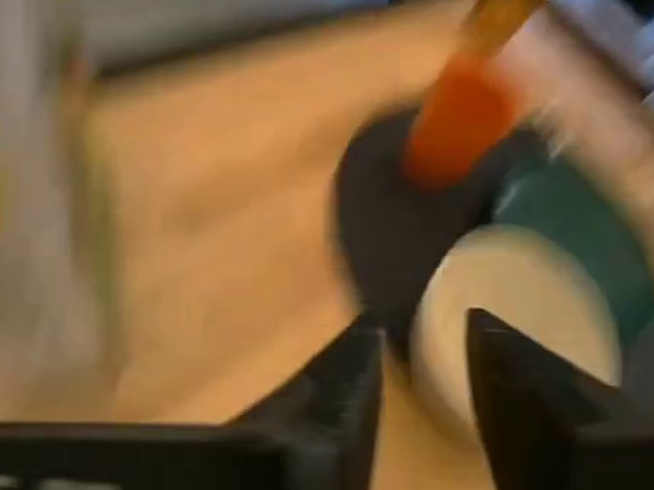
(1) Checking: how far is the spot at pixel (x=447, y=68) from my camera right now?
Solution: roughly 0.387 metres
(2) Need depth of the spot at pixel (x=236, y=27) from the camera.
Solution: roughly 0.453 metres
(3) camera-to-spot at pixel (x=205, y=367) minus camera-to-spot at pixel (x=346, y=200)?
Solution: roughly -0.090 metres
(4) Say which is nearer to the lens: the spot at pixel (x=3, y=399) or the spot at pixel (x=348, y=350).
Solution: the spot at pixel (x=348, y=350)
